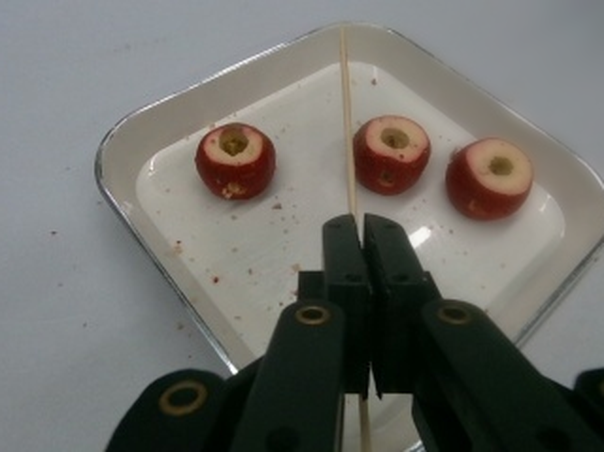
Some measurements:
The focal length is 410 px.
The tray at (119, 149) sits 156 mm from the camera.
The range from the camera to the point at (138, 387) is 125 mm.
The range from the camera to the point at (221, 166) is 146 mm.
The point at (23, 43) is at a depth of 209 mm.
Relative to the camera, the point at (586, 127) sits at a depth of 194 mm.
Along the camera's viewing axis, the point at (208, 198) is 159 mm out.
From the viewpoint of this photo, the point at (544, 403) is 49 mm away.
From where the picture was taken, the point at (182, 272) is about 140 mm away.
